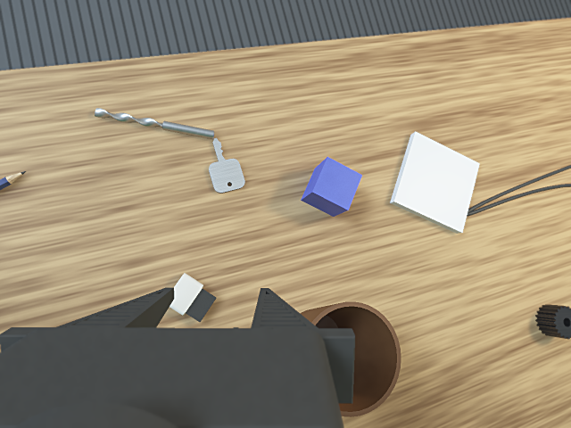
1. How far from the tile @ <435, 183> is the cup @ <369, 352>? Tell me briefly.
0.179 m or so.
2. How much more distant from the viewpoint is the gear @ <554, 320> than the cube @ <331, 187>? Tell me briefly.
Roughly 0.049 m.
3. closer to camera: the tile @ <435, 183> or the spot at <426, 11>? Tell me briefly.
The nearer one is the tile @ <435, 183>.
4. How distant is the cube @ <331, 187> from the key @ <225, 172>? Tell me briefly.
Just about 0.091 m.
5. Determine the distance from the gear @ <554, 320> to the spot at <426, 11>. Tell me briefly.
~1.256 m
6. i need the depth for the spot at <285, 60>
Tell me briefly.
Its depth is about 0.349 m.
7. I need to know which of the spot at <270, 3> and the key @ <225, 172> is farther from the camera. Tell me briefly.
The spot at <270, 3> is deeper.
